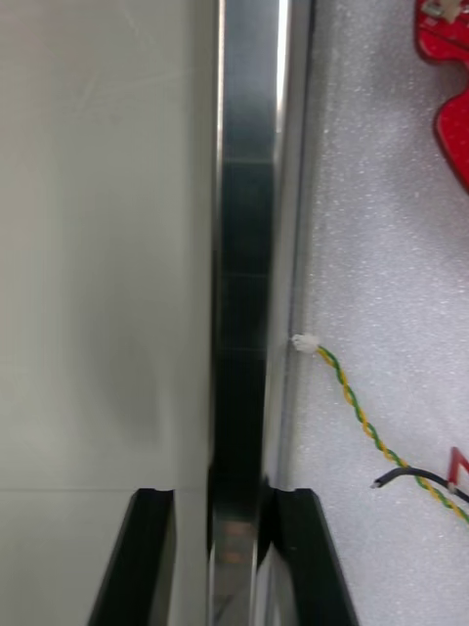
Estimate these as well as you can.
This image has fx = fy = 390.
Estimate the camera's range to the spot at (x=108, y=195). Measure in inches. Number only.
3.7
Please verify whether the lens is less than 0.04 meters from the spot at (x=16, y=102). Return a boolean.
false
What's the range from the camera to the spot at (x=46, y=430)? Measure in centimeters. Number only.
11.7
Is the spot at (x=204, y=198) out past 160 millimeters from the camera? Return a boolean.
false
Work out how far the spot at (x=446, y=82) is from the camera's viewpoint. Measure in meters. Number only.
0.081
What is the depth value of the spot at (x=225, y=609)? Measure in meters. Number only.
0.098
